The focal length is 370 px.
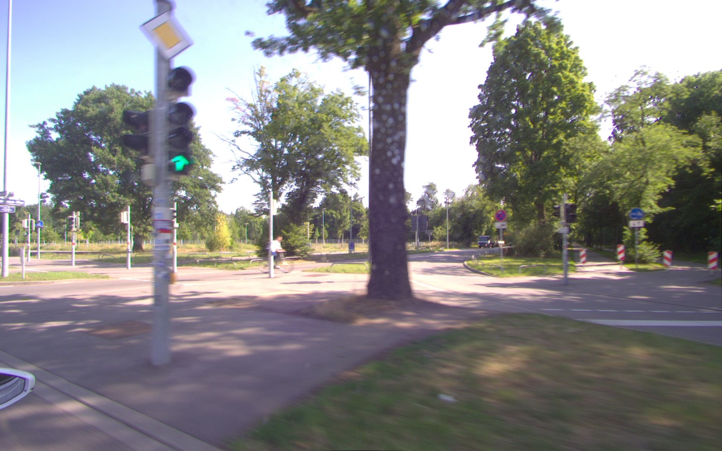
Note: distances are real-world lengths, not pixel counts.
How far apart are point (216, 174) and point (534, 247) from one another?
126 ft

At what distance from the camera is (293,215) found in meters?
27.4

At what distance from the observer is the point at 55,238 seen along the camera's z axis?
76.3 m

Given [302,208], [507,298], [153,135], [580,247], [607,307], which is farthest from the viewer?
[302,208]

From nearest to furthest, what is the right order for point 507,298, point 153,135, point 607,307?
point 153,135
point 607,307
point 507,298

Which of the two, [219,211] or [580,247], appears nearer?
[580,247]

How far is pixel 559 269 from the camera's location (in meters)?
20.4

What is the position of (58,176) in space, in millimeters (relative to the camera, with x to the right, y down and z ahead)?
(-32586, -5734, 39681)

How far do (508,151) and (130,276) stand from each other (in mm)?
30149

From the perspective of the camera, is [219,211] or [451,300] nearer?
[451,300]

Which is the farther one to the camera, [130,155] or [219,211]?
[219,211]

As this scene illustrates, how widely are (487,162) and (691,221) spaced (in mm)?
16430

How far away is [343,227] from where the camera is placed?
2308 inches

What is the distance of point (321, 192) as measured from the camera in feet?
89.3

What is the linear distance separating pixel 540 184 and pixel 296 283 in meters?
24.7

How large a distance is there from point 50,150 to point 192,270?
33550 mm

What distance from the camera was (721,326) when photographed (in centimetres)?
719

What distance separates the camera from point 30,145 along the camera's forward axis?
1759 inches

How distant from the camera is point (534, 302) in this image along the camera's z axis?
969cm

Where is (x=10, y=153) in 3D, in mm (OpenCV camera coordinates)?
(-14174, -3082, 14908)

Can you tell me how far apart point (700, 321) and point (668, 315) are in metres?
0.69

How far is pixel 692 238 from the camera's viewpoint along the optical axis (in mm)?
35750

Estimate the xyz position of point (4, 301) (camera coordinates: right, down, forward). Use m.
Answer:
(-8.28, 1.54, 8.56)
